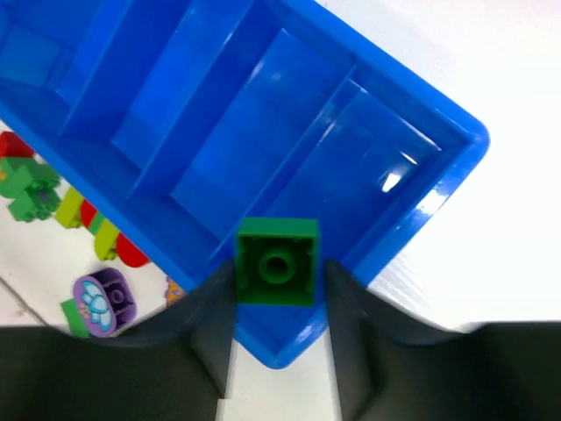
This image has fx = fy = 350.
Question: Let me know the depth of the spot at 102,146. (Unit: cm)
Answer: 31.3 centimetres

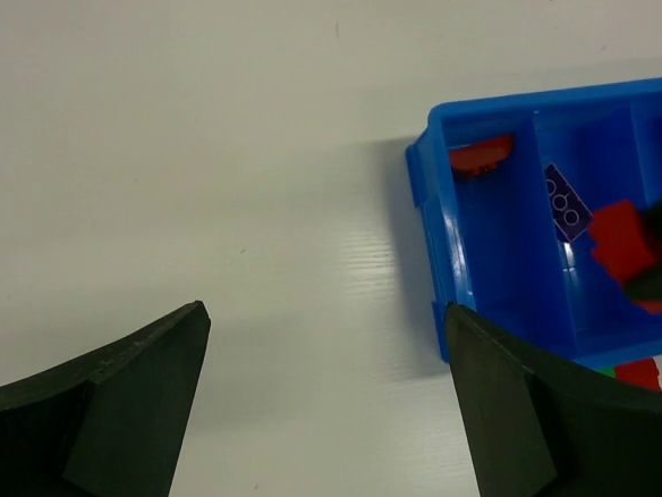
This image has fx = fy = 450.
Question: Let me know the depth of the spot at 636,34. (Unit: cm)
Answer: 41.1 centimetres

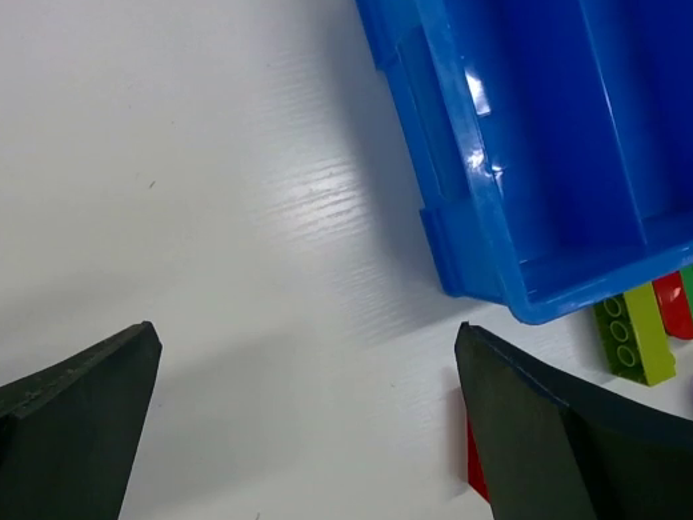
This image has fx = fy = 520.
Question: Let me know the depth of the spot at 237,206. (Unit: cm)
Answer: 27.5 centimetres

